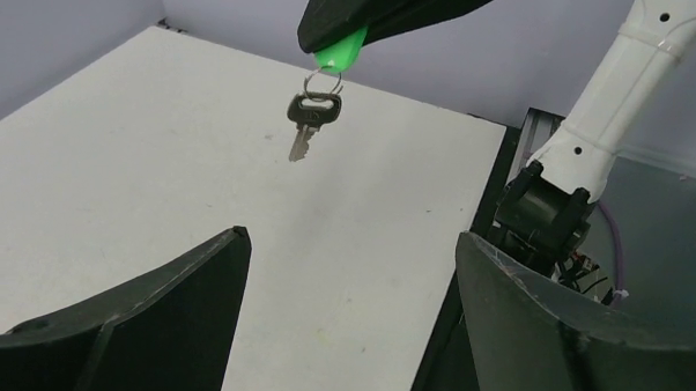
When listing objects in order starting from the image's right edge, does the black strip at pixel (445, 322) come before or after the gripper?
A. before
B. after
A. before
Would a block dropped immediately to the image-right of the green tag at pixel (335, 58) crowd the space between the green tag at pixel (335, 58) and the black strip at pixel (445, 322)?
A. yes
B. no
A. yes
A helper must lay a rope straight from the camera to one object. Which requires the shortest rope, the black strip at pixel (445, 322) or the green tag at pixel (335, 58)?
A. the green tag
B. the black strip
A. the green tag
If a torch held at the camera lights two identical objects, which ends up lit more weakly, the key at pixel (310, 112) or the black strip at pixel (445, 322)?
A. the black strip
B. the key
A. the black strip
